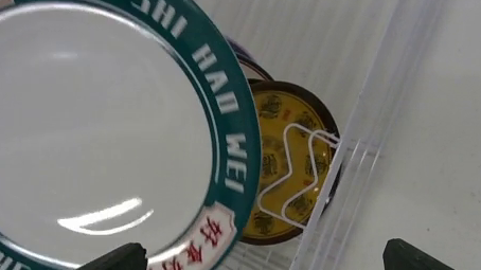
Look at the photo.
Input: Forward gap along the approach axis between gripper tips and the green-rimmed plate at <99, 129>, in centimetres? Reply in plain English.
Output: The along-axis distance from the fingertips to the green-rimmed plate at <99, 129> works out to 7.8 centimetres.
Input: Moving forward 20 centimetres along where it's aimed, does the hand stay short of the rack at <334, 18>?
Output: Yep.
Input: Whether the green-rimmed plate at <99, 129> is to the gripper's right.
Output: Nope.
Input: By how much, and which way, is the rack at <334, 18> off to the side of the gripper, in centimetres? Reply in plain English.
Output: The sideways correction needed to align the end effector with the rack at <334, 18> is 7.2 centimetres right.
